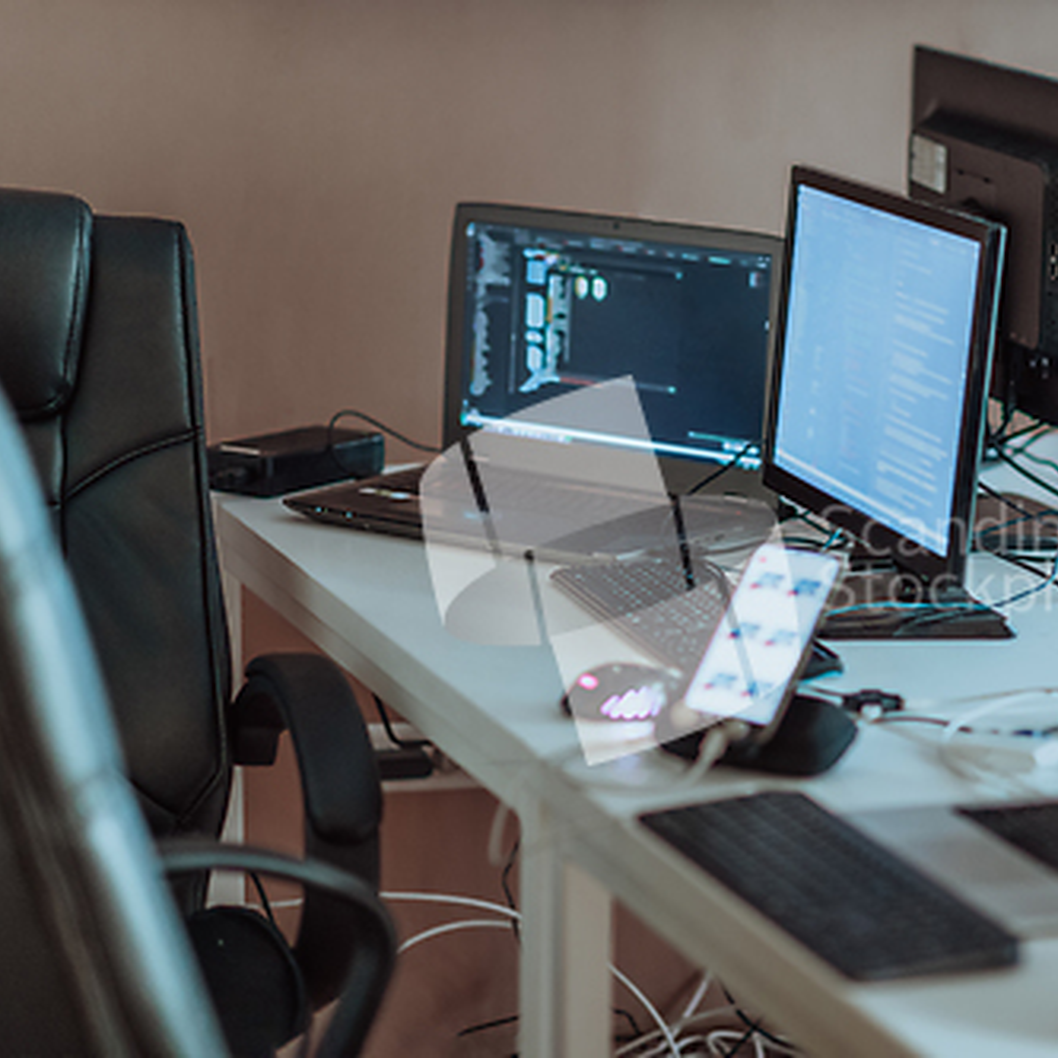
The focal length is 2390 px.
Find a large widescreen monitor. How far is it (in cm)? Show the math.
Pixel: (884, 373)
Opposite edges: (872, 189), (897, 595)
Size in the image = sqrt((897 - 872)^2 + (595 - 189)^2) = 407 px
Real size: about 34.5 cm
Depth = focal length * real size / size in the image = 2390 * 34.5 / 407 = 202.6 cm
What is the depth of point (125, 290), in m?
1.963
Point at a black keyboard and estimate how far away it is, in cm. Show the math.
Pixel: (834, 888)
Opposite edges: (640, 818), (1011, 964)
Size in the image = sqrt((1011 - 640)^2 + (964 - 818)^2) = 399 px
Real size: about 25.6 cm
Depth = focal length * real size / size in the image = 2390 * 25.6 / 399 = 153.3 cm
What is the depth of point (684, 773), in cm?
170.7
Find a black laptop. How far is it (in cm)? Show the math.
Pixel: (586, 389)
Opposite edges: (332, 522), (776, 268)
Size in the image = sqrt((776 - 332)^2 + (522 - 268)^2) = 512 px
Real size: about 49.5 cm
Depth = focal length * real size / size in the image = 2390 * 49.5 / 512 = 231.1 cm
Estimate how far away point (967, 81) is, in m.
2.378
